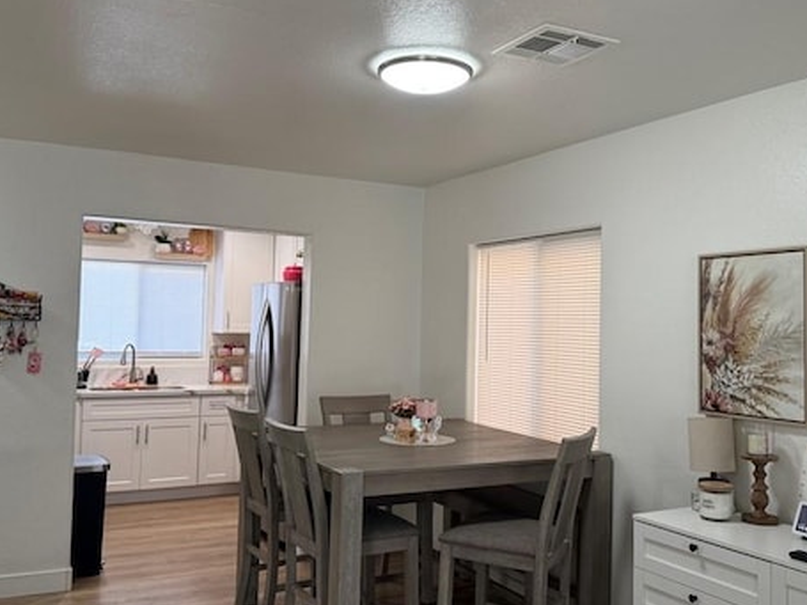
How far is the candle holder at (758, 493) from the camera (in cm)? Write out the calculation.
Endpoints: (760, 453), (760, 525)
True size: about 27.0 cm
Size in the image = 525 - 453 = 72 px
Focal length: about 770 px
Distance = focal length * true size / size in the image = 770 * 27.0 / 72 = 288.8 cm
